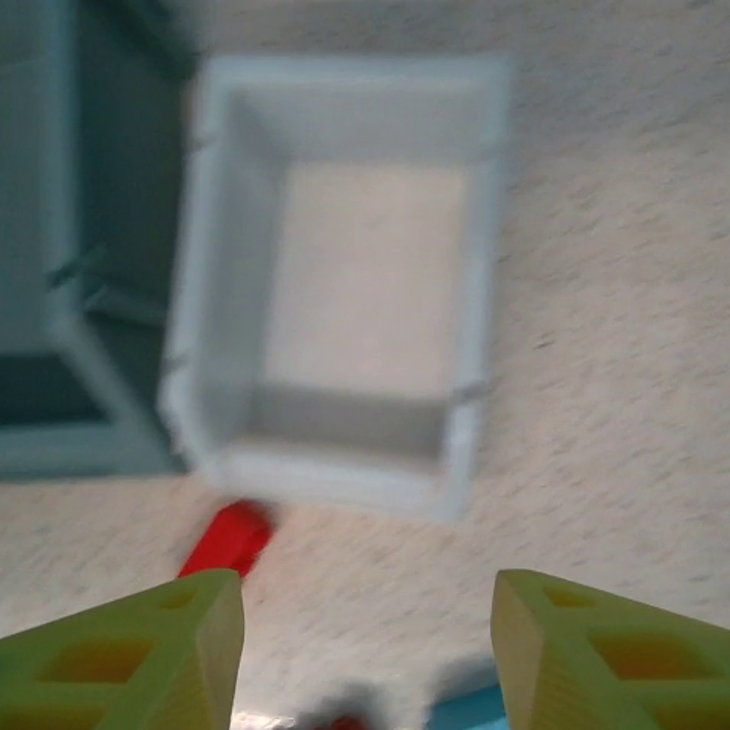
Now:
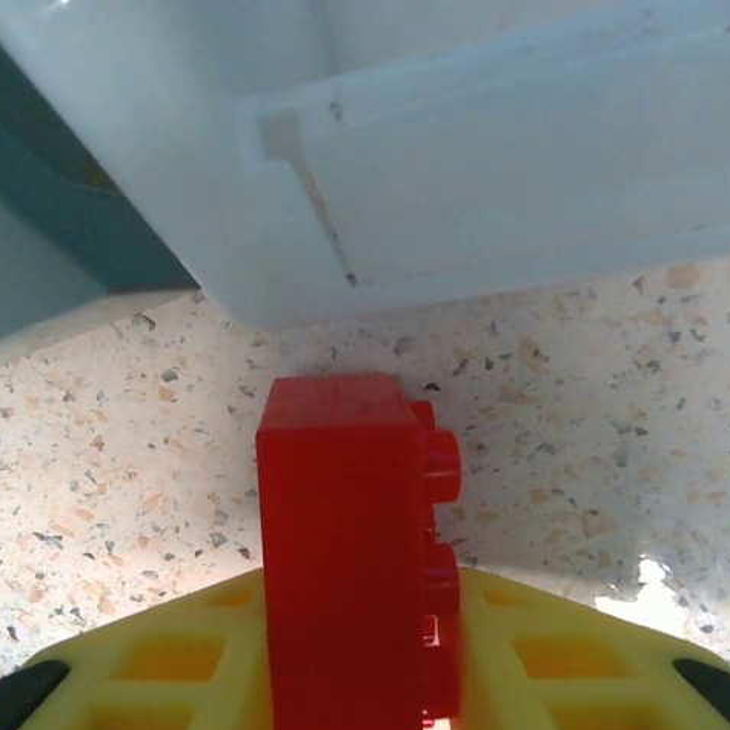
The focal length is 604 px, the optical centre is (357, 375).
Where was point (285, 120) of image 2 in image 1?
[223, 458]
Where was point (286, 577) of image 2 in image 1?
moved
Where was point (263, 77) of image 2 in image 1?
[222, 447]
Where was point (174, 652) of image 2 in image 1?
on the gripper
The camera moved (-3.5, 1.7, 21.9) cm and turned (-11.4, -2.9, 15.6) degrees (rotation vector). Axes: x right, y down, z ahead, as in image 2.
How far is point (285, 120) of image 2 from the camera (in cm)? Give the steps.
In image 1: (223, 458)
Lens distortion: small
Corrected for the turn = (223, 458) rotated by (11.4, 2.9, -15.6) degrees = (266, 367)
Disparity in y = 367 - 120 = 247 px
Pixels from centre = 367 - 375 = -8 px
Depth = (focal length * move down - pixels from centre * move ahead) / disparity = (604 * 1.7 - (-8) * 21.9) / 247 = (1026.8 - (-175.2)) / 247 = 1202 / 247 = 4.9 cm
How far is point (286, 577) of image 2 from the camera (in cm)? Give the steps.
In image 1: it moved, so can't triangulate
Estimated depth ≈ 7.0 cm
